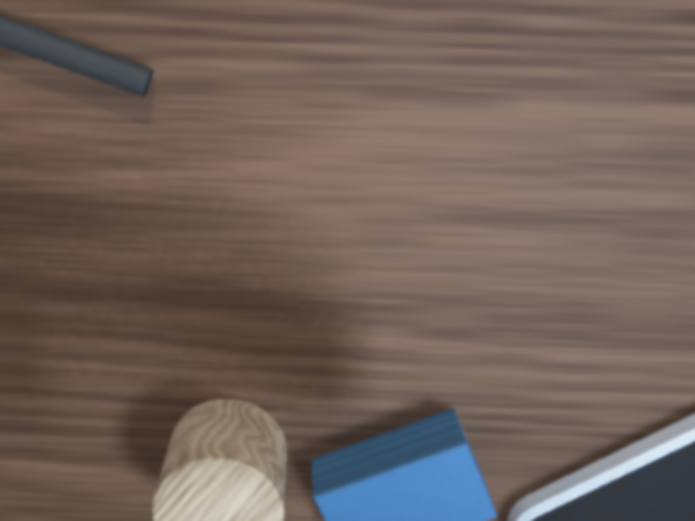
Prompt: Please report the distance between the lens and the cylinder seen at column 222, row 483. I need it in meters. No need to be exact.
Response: approximately 0.18 meters

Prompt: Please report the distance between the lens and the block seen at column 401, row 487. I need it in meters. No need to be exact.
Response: approximately 0.19 meters

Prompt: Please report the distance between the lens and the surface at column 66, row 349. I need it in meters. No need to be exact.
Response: approximately 0.19 meters

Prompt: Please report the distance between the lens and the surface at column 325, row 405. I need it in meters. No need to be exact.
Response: approximately 0.20 meters

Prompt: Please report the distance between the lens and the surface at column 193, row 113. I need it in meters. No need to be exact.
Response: approximately 0.17 meters

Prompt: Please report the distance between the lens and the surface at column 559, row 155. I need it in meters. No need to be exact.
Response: approximately 0.18 meters

